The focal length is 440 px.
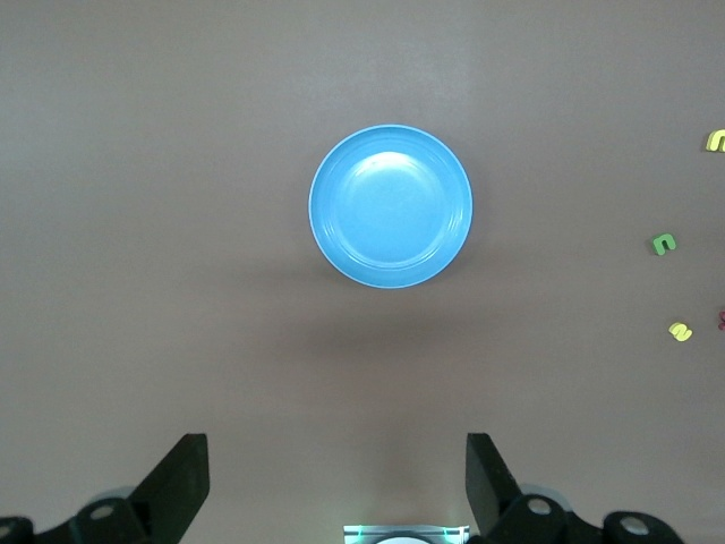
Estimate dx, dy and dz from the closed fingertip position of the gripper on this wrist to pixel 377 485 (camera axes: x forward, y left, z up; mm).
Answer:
(492, -28, -251)

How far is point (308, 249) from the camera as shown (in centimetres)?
57.2

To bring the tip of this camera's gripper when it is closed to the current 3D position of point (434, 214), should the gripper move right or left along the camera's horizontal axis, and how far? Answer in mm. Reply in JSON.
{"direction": "right", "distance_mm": 95}

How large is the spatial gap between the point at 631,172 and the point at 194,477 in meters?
0.58

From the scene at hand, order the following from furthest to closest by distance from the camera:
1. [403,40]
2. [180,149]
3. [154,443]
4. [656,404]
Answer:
[154,443], [656,404], [180,149], [403,40]

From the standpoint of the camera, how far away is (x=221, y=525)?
27.02 inches

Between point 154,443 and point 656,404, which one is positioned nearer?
point 656,404

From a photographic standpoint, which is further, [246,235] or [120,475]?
[120,475]

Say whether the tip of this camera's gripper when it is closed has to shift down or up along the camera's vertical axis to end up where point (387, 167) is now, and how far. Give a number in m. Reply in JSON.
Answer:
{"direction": "up", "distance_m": 0.196}

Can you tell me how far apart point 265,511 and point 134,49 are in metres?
0.67

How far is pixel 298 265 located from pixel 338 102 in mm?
209

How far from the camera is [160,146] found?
1.793 ft

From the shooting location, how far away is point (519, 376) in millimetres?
604

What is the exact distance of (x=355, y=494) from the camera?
662mm

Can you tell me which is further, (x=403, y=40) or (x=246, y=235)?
(x=246, y=235)

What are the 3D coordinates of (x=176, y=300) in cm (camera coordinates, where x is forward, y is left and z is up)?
(59.6, 25.9, -3.3)

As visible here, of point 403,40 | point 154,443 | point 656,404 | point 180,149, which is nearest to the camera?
point 403,40

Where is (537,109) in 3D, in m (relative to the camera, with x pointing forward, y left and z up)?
(0.519, -0.204, 0.199)

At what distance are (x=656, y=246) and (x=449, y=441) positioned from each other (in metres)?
0.38

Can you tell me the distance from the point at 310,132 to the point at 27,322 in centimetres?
48.0

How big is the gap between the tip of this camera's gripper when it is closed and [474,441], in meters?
0.05

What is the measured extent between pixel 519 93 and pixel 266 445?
58.5 centimetres

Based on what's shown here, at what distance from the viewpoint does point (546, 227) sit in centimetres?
55.3

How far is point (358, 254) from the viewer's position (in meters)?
0.56

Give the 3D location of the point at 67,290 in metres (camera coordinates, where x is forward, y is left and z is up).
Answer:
(0.598, 0.410, -0.019)

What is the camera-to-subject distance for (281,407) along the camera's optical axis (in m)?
0.63

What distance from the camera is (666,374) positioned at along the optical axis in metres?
0.60
